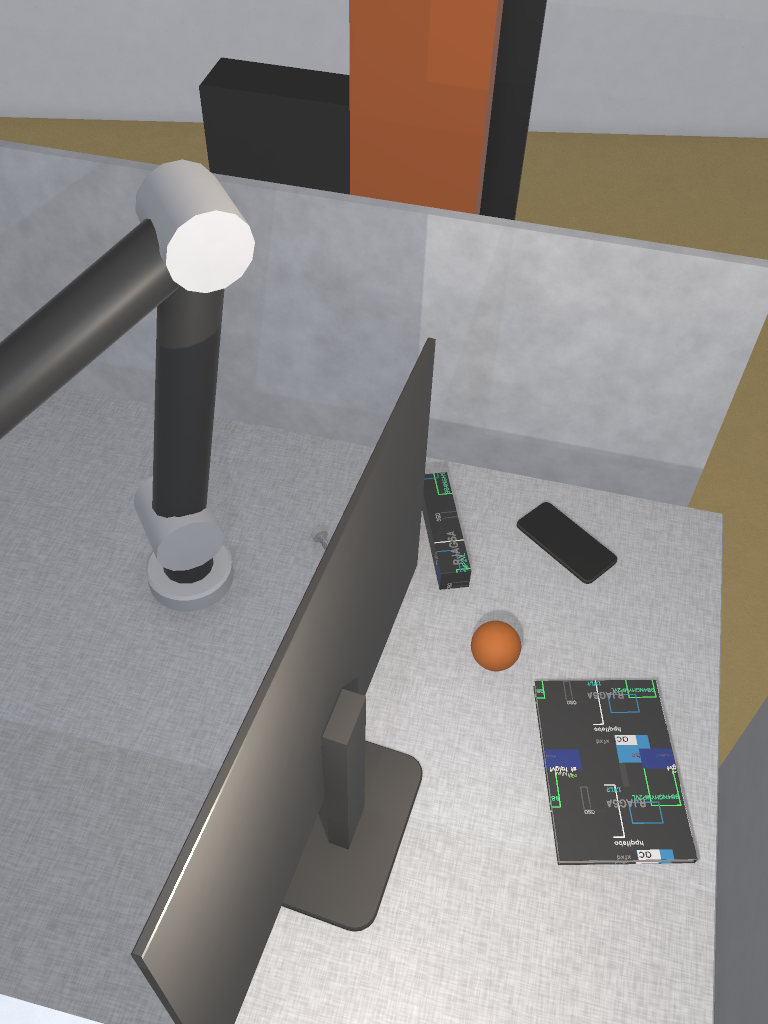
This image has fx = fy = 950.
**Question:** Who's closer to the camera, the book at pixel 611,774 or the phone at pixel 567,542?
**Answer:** the book

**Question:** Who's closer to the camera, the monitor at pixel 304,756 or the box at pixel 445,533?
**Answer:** the monitor

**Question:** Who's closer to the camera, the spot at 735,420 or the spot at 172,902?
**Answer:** the spot at 172,902

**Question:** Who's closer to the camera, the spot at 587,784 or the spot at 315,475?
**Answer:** the spot at 587,784

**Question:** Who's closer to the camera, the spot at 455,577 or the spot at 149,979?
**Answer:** the spot at 149,979

